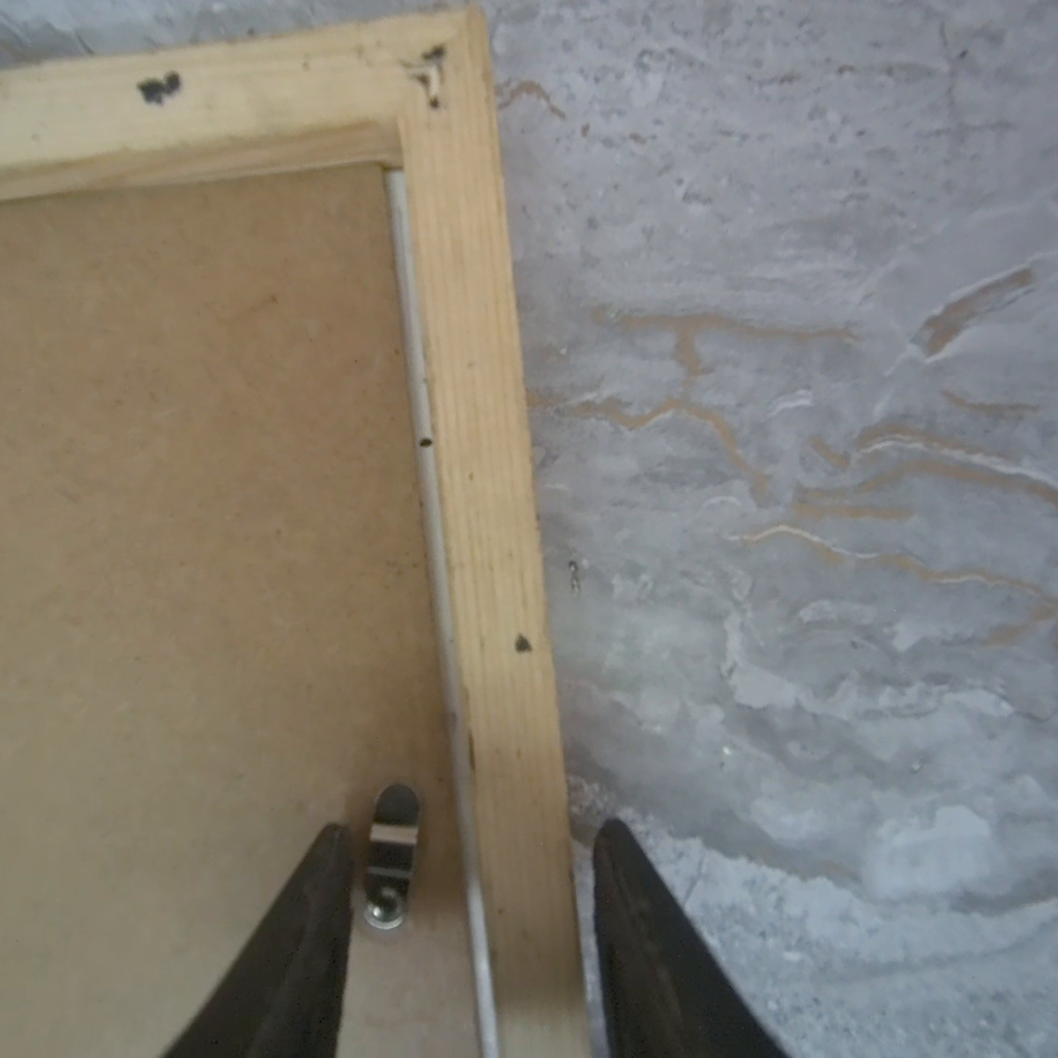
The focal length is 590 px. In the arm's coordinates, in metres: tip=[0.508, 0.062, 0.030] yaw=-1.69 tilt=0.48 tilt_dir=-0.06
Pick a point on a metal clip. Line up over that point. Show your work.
Metal clip: pixel (393, 852)
Going straight down, the gripper lands at: (468, 857)
Error right in the picture ≈ -0.012 m
Error up in the picture ≈ -0.001 m
Picture right, in the arm's axes = (cos(yaw), sin(yaw)) = (cos(-1.69), sin(-1.69)) = (-0.119, -0.993)
Picture up, in the arm's axes = (-sin(yaw), cos(yaw)) = (0.993, -0.119)
Move = error right · picture right + error up · picture up = -0.012 · (-0.119, -0.993) + (-0.001) · (0.993, -0.119) = (0.000, 0.012) m
New position = tip + move = (0.508, 0.062) + (0.000, 0.012) = (0.508, 0.074) m
Distance to move = √(0.000² + 0.012²) = 0.012 m
Lined up before the move (within 0.02 m)? 0.012 < 0.02, so yes
